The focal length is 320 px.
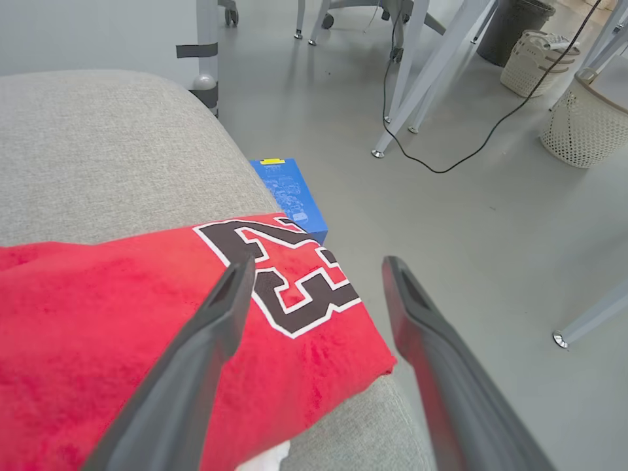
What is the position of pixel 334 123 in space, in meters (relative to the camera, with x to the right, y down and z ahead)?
(0.076, -0.415, 1.200)

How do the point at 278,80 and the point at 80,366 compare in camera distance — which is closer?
the point at 80,366

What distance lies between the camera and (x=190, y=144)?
0.971 feet

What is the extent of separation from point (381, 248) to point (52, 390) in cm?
82.2

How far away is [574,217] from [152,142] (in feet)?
4.51

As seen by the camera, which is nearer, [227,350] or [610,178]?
[227,350]

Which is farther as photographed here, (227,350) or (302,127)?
(302,127)

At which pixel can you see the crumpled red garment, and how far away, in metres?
(53, 314), 0.136 metres

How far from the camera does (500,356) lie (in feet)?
2.52

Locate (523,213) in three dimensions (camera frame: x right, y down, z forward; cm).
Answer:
(70.9, -7.4, 109.7)

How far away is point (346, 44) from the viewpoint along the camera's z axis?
161.9cm

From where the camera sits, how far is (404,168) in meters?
1.12

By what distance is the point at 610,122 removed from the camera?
117.1 centimetres

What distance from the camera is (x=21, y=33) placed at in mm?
399

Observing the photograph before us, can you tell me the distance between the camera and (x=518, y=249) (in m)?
0.99

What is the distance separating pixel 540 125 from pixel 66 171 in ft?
6.03

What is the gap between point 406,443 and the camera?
0.18 meters

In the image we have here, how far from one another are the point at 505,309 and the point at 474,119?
92.3 cm
